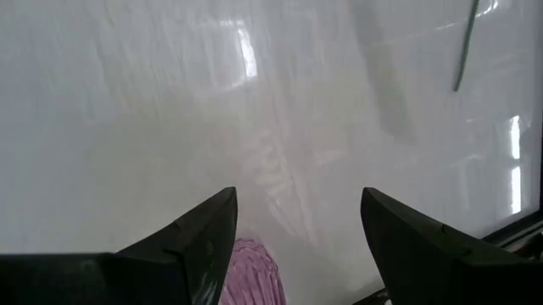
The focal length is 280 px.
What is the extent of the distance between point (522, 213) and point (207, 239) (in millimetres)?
547

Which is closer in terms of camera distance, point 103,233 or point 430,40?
point 103,233

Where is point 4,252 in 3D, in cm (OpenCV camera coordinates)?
(-20.0, 7.3, 20.3)

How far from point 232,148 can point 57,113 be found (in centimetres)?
13.3

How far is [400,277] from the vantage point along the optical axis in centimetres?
7.8

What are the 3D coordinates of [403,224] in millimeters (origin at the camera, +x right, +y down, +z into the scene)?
(35, 19, 76)

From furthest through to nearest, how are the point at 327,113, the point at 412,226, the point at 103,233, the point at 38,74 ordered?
1. the point at 327,113
2. the point at 103,233
3. the point at 38,74
4. the point at 412,226

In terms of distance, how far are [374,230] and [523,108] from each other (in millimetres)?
438

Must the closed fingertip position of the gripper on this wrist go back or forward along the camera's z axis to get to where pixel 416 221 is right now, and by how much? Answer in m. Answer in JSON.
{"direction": "back", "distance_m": 0.033}

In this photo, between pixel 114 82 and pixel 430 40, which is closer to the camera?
pixel 114 82

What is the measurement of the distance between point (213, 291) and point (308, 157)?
8.24 inches

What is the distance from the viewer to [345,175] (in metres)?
0.298

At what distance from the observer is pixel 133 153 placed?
0.221 metres

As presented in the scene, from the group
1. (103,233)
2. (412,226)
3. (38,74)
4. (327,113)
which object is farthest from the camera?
(327,113)

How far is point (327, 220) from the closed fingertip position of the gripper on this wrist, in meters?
0.204

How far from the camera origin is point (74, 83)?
0.199 m

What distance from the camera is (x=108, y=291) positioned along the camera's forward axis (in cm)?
3.7

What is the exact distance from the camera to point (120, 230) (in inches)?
8.98

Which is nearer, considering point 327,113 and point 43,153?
point 43,153

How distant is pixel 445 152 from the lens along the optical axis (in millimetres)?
345

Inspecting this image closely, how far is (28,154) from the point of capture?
0.197 metres

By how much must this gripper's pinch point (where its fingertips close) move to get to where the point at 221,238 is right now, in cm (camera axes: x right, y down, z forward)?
(-2.7, 0.6, -2.7)

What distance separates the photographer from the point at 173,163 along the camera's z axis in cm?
23.4

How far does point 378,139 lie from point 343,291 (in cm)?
18.4

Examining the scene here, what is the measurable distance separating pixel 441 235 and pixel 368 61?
0.821 ft

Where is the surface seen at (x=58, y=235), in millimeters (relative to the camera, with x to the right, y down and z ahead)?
(-169, 63, 213)

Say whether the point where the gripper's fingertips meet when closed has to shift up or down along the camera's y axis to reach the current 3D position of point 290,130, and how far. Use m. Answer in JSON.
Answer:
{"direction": "up", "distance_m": 0.042}
